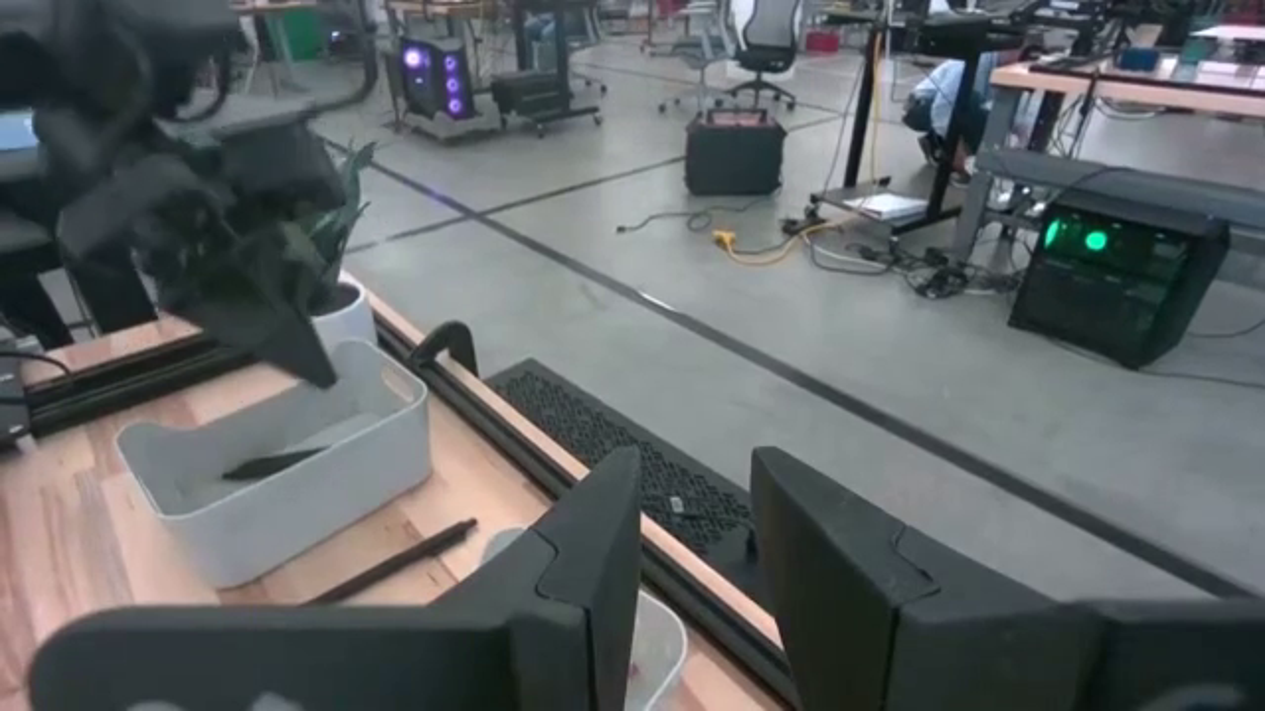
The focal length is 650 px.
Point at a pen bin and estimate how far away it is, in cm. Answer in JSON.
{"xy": [244, 524], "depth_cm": 42.4}
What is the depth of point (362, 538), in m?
0.486
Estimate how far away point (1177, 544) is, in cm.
155.3
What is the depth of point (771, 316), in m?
2.523
